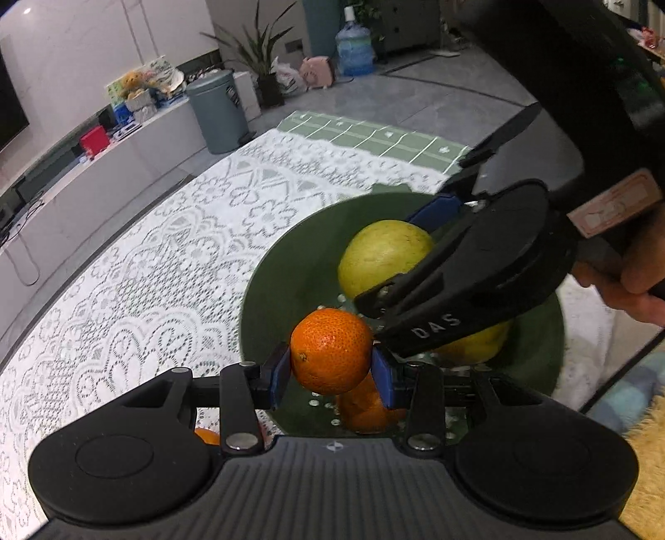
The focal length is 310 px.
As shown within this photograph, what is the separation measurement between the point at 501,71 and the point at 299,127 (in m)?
2.69

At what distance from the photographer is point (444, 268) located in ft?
0.34

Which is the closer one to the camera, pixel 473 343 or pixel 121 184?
pixel 473 343

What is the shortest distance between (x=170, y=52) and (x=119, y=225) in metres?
1.06

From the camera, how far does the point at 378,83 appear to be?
1.84 m

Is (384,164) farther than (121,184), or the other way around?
(121,184)

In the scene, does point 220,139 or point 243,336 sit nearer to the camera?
point 243,336

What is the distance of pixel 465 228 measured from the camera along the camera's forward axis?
112mm

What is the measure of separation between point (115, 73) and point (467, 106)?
1.99 m

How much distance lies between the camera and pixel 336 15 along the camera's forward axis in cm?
187.2

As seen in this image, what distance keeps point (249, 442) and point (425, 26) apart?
11.550 ft

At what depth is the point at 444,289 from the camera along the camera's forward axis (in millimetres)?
97

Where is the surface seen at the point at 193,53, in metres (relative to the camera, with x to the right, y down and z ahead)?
(-0.842, -1.344, 1.354)

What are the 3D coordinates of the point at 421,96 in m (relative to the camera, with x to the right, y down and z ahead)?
(0.532, -1.106, 1.606)

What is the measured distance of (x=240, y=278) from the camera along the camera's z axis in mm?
310

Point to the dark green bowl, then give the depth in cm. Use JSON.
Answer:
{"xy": [283, 283], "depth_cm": 21.5}

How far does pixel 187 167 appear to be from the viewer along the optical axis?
1.43 metres

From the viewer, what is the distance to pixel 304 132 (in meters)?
0.51

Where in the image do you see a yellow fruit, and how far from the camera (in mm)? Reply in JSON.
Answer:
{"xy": [478, 343], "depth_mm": 179}
